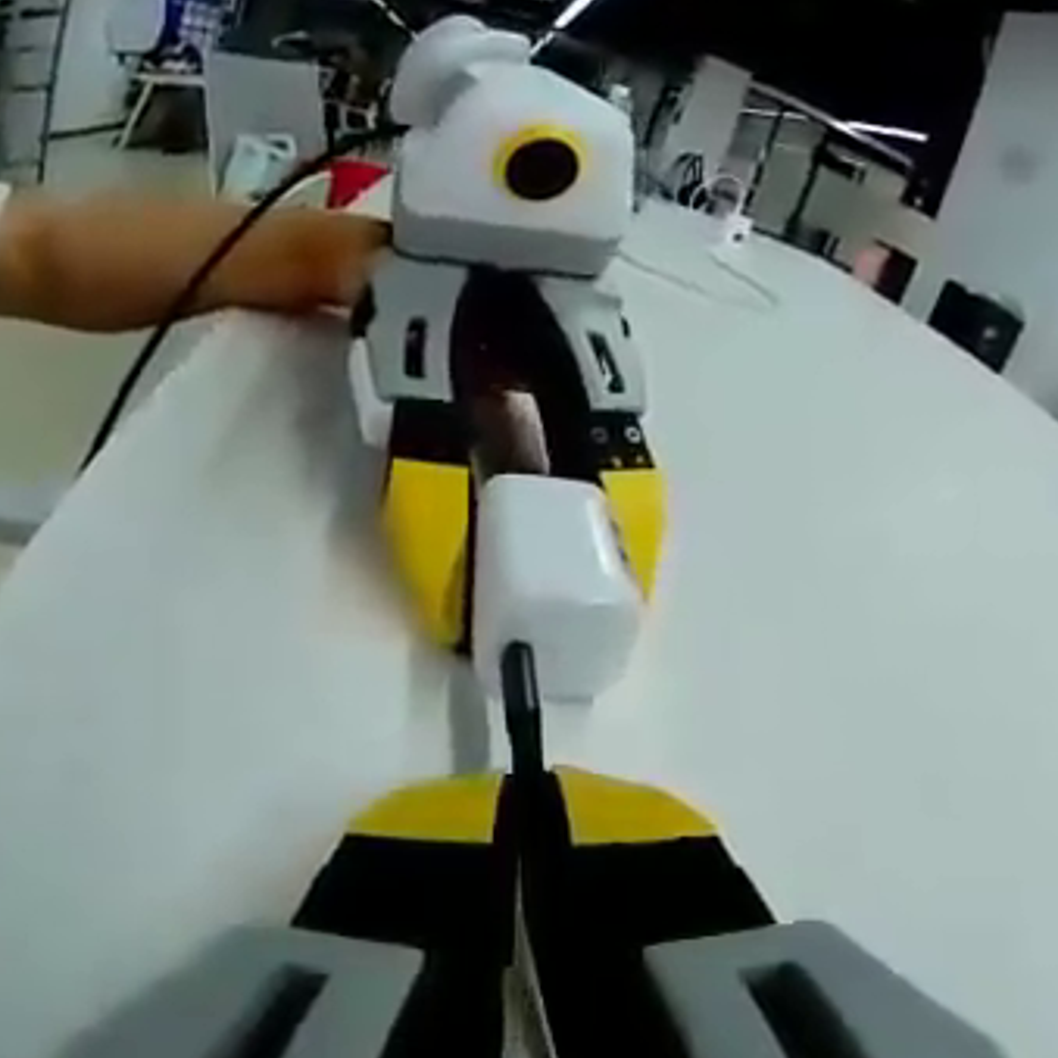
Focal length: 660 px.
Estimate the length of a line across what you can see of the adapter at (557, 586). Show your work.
True span ≈ 5.8 cm
Edge pixels: (553, 700), (562, 478)
Span in pixels = sqrt((562 - 553)^2 + (700 - 478)^2) = 222 px
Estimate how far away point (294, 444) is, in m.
0.225
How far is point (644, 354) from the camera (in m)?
0.422
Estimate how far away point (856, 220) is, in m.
4.408
